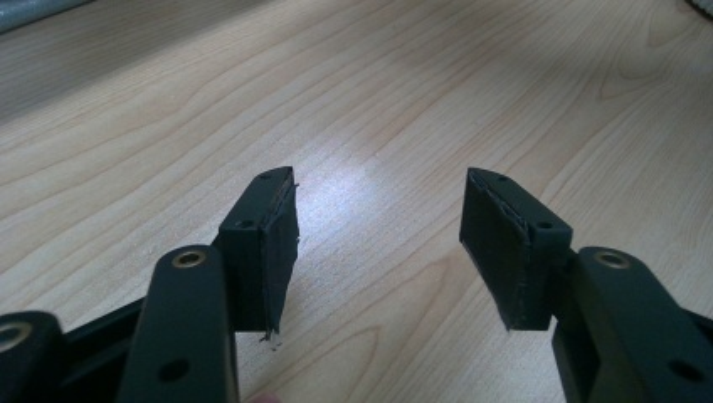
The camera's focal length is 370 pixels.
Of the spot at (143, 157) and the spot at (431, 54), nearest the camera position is the spot at (143, 157).
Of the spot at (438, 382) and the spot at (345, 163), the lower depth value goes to the spot at (438, 382).
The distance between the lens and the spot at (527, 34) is 218 millimeters.
